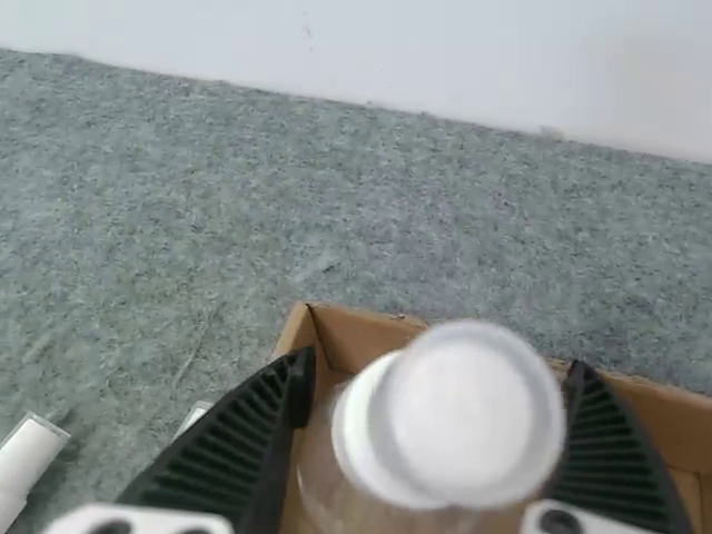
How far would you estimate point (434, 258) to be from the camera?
1.161 ft

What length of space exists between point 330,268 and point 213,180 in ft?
0.402

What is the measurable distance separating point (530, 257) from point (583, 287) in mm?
40

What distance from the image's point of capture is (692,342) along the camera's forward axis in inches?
12.70

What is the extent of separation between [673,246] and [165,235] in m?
0.365

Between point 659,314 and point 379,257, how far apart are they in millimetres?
189

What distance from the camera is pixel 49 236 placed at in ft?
1.213

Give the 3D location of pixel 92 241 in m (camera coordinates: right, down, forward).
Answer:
(-0.198, -0.019, 0.366)

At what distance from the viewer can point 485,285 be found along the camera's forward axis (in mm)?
342

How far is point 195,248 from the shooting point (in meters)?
0.361

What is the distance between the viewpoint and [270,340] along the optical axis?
32.4 centimetres

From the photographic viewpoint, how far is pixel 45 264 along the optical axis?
0.357 metres

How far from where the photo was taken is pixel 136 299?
341 mm

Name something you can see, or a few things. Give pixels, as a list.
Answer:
- bottle [320,490]

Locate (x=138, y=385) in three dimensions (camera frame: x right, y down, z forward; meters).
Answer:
(-0.139, 0.072, 0.309)
